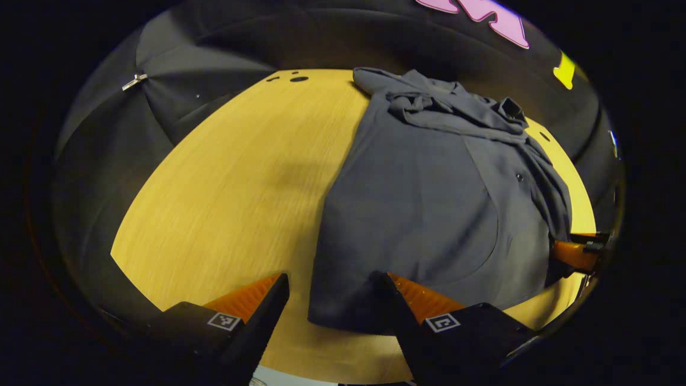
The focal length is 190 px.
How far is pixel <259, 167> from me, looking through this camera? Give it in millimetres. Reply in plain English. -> From the lens, pixel <259, 167> is about 226 mm away.
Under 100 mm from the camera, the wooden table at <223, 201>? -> No
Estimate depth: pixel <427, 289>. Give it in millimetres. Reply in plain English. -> The range from the camera to pixel <427, 289> is 105 mm.
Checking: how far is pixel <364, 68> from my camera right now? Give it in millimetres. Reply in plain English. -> Pixel <364, 68> appears at a camera distance of 347 mm.
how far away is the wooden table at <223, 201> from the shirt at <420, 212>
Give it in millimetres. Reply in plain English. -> A straight line from the shirt at <420, 212> to the wooden table at <223, 201> would be 217 mm long.
